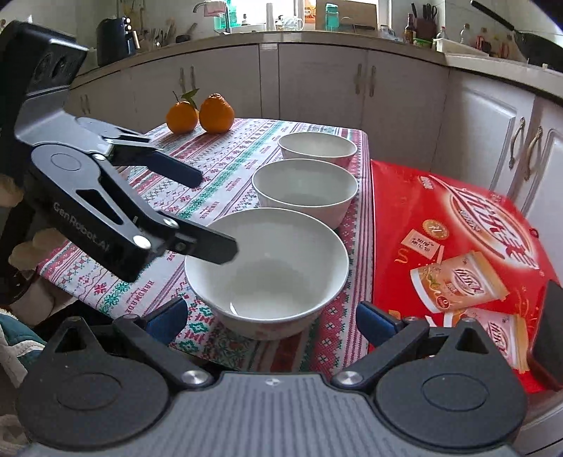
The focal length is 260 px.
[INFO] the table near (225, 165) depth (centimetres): 41.4
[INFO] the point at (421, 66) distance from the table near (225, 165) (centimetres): 99.8
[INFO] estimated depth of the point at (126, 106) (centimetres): 120.6
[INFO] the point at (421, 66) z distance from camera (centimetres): 78.3
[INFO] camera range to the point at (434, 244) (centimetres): 27.9
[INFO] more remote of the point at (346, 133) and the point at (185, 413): point at (346, 133)
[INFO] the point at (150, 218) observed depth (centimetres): 11.0
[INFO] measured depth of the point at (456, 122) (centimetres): 76.1
